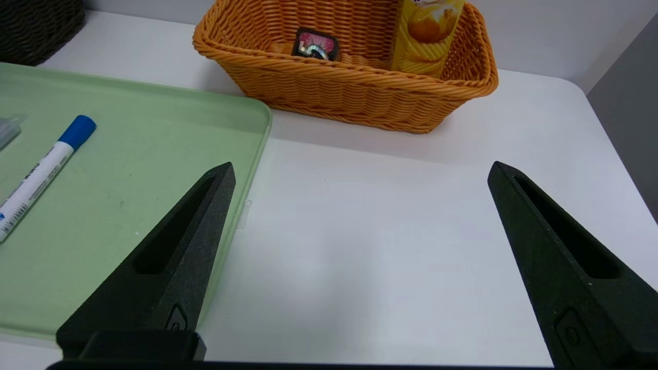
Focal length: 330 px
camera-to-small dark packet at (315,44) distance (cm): 31.9
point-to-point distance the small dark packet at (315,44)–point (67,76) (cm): 29.6
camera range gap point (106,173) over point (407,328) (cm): 6.2
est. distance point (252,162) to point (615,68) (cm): 54.5
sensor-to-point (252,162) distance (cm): 33.5
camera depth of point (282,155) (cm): 34.6
